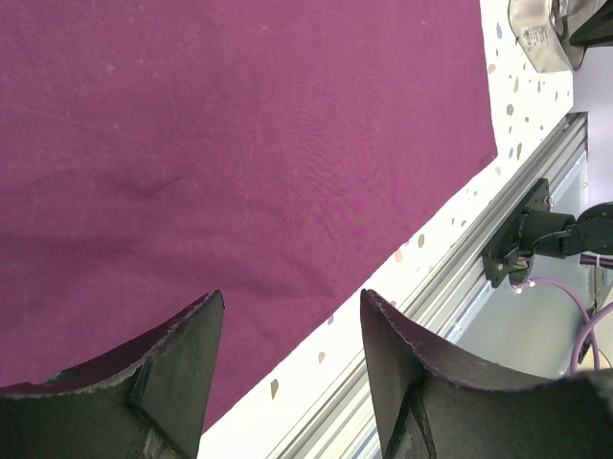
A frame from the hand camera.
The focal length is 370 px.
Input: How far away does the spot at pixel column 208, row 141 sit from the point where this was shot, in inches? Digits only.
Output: 9.0
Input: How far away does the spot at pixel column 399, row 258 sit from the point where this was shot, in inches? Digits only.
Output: 15.0
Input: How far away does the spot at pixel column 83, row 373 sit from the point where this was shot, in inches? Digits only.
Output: 2.8
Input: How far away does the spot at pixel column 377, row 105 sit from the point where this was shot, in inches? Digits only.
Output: 12.6
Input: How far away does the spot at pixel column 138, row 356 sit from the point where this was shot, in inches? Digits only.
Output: 3.3
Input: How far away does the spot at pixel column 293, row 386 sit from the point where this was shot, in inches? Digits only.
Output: 12.4
